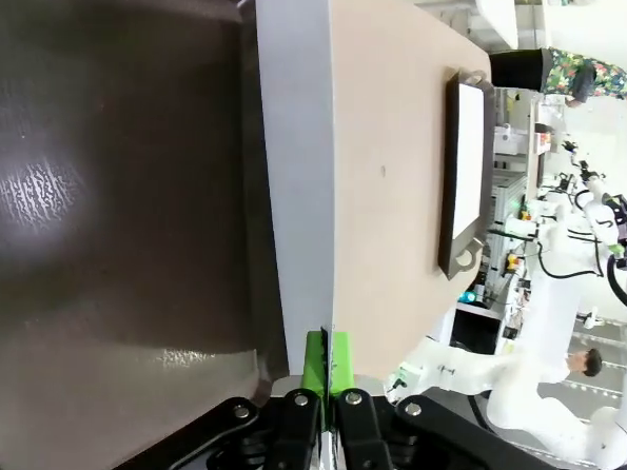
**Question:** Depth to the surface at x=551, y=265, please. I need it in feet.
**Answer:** 6.8

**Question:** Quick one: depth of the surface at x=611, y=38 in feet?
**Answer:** 10.1

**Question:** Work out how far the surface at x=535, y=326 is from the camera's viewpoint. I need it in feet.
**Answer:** 6.8

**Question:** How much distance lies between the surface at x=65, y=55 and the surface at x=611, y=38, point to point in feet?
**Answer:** 17.1

